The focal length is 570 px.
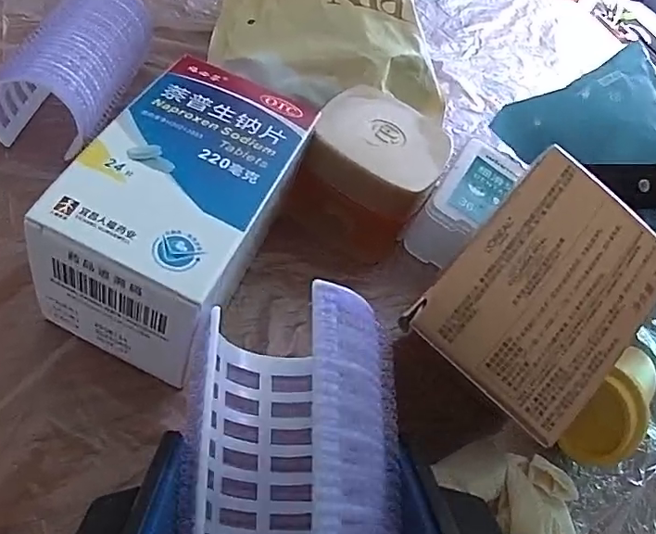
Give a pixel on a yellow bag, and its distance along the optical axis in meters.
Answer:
(330, 7), 0.193 meters

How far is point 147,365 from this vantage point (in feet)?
0.42

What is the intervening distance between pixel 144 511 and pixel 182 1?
232 mm

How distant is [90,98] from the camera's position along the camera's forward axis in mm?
154

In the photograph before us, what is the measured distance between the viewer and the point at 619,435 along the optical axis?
15.1 centimetres

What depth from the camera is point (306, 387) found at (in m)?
0.11

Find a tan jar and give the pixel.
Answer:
(376, 156)

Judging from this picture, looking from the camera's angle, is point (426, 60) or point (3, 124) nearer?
point (3, 124)

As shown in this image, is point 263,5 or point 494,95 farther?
point 494,95

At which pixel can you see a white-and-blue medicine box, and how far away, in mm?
(172, 202), 113 mm

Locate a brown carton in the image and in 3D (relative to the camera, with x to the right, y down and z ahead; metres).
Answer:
(552, 295), at (0.050, 0.006, 0.121)

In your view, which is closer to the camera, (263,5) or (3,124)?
(3,124)

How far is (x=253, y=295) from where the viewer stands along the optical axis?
0.16m

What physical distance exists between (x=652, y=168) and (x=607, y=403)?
96mm

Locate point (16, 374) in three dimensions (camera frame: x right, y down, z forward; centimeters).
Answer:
(-7.5, 2.5, 12.2)

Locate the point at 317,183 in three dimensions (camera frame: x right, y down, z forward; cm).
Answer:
(-0.3, -2.5, 16.8)

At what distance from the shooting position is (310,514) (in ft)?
0.30

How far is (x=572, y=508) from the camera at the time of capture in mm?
148

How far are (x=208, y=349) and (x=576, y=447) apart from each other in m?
0.12

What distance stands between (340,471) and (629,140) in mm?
198

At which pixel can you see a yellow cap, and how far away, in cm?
(612, 406), 15.0 cm

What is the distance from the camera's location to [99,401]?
0.12m
